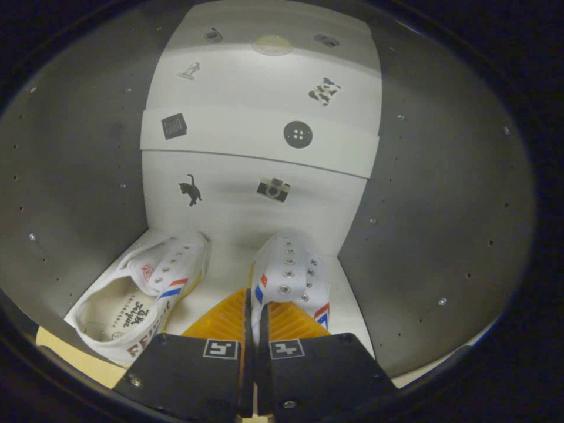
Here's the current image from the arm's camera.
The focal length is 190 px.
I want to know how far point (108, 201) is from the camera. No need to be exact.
17 centimeters.

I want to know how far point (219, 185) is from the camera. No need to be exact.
26 centimeters.

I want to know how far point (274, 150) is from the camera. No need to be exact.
24 centimeters.

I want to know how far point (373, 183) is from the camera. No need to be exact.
25 centimeters.

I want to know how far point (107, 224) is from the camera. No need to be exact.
17 centimeters.

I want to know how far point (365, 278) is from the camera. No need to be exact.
22 centimeters.

